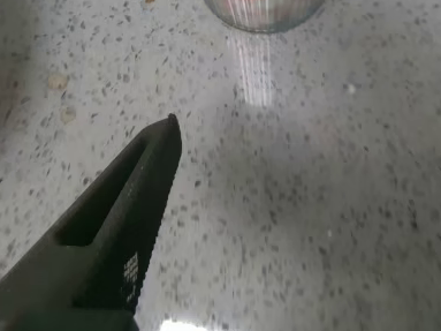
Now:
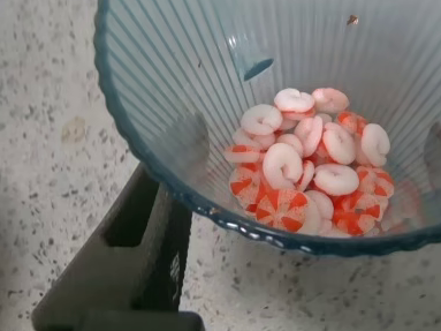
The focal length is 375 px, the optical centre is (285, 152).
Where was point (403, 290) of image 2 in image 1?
[358, 22]
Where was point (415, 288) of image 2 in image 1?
[367, 21]
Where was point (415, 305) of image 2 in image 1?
[367, 32]
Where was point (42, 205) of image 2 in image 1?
out of view
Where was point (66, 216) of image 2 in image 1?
out of view
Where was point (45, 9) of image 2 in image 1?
out of view
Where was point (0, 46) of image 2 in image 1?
out of view
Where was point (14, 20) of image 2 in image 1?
out of view
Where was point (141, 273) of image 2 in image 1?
on the gripper
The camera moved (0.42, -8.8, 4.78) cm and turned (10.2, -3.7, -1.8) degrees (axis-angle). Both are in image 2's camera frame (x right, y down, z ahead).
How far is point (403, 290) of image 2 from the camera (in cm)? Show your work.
Same point in image 1: (358, 22)
Lens distortion: small
Corrected for the turn = (358, 22) rotated by (-10.2, 3.7, 1.8) degrees = (383, 94)
Parallax in y = 94 - 290 = -196 px
Pixels from centre = 94 - 152 = -58 px
Depth = (focal length · move down - pixels from centre · move ahead) / parallax = (375 · (-8.8) - (-58) · 4.78) / (-196) = (-3300 - (-277.24)) / (-196) = -3022.76 / (-196) = 15.4 cm
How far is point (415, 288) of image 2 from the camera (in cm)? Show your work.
Same point in image 1: (367, 21)
Lens distortion: small
Corrected for the turn = (367, 21) rotated by (-10.2, 3.7, 1.8) degrees = (392, 94)
Parallax in y = 94 - 288 = -194 px
Pixels from centre = 94 - 152 = -58 px
Depth = (focal length · move down - pixels from centre · move ahead) / parallax = (375 · (-8.8) - (-58) · 4.78) / (-194) = (-3300 - (-277.24)) / (-194) = -3022.76 / (-194) = 15.6 cm
